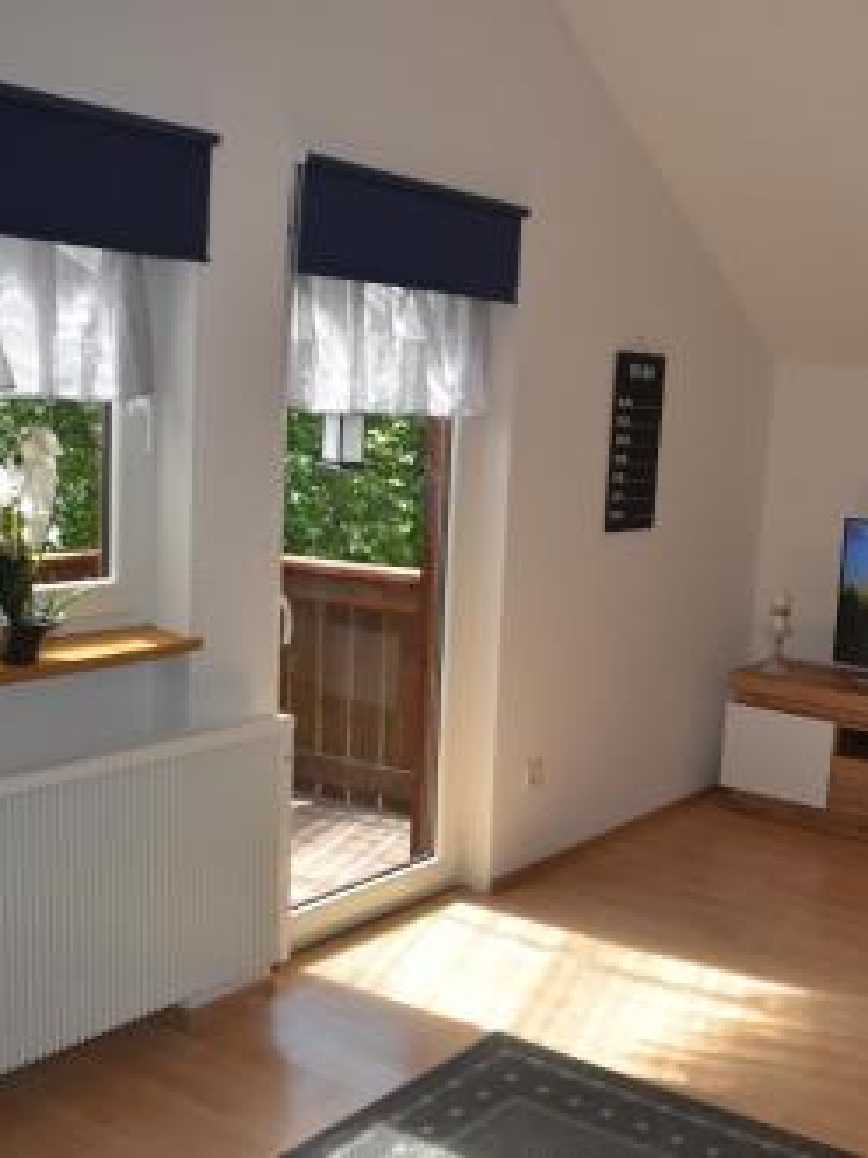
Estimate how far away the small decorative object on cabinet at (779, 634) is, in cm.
565.8
